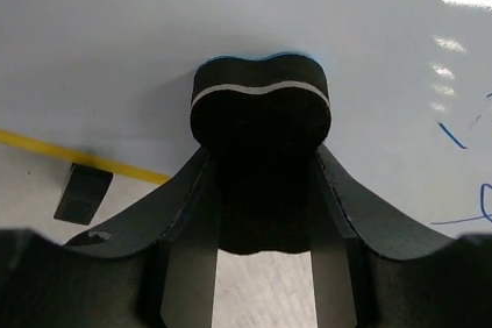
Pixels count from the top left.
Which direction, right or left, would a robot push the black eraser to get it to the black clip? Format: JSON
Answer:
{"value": "left"}
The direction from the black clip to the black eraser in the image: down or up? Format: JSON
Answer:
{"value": "up"}
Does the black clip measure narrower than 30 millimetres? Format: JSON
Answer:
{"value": true}
